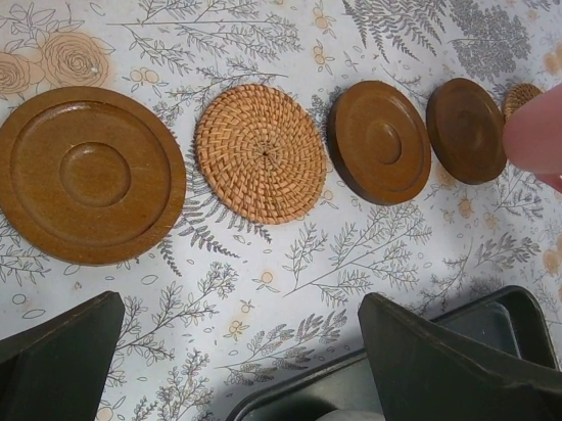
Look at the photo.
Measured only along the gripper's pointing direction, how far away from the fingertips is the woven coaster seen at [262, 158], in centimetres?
15.7
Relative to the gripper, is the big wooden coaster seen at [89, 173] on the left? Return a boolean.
True
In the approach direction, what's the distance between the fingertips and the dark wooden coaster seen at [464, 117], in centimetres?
27.6
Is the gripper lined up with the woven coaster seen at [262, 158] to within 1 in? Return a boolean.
False
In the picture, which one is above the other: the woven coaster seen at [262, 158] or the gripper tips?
The woven coaster seen at [262, 158]
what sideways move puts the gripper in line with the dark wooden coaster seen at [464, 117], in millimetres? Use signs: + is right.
221
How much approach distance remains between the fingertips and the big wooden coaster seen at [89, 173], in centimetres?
10.7
